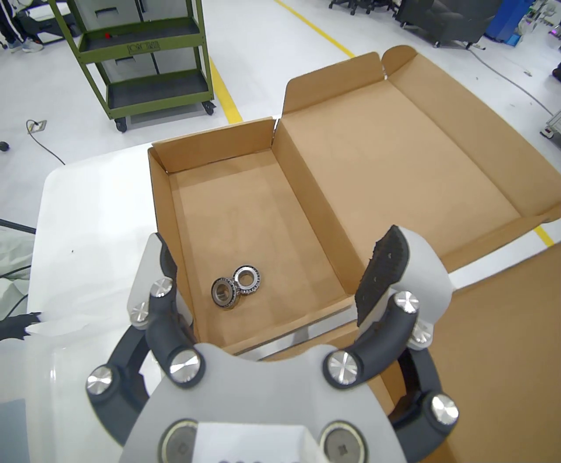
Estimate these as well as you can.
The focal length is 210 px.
How far back from the lens is the spot at pixel [400, 139]? (in inches)
Answer: 11.7 inches.
How far back from the lens is the spot at pixel [252, 256]? (in inches)
Answer: 11.9 inches.
How far back from the lens is the spot at pixel [106, 158]? (in inches)
Answer: 15.6 inches.
How far back from the lens is the spot at pixel [46, 307]? (in inches)
Answer: 10.5 inches.
